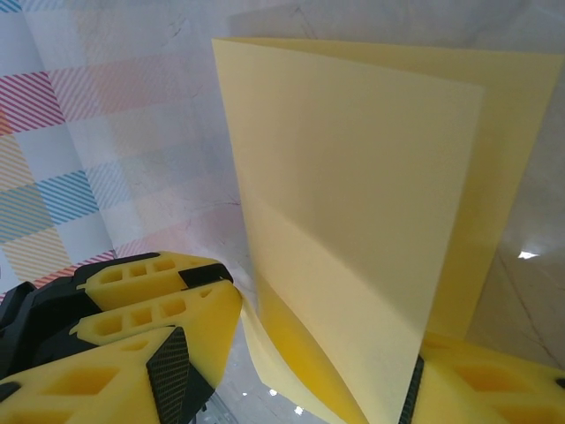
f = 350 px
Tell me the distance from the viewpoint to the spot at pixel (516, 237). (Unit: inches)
Around 2.7 in
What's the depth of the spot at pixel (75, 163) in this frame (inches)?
Around 25.2 in
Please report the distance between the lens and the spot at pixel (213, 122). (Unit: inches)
Around 6.1 in
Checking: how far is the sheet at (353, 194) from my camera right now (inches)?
Around 3.8 in
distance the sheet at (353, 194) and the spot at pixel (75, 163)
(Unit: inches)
Around 26.7 in
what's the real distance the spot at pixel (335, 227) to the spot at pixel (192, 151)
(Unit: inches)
Around 4.3 in
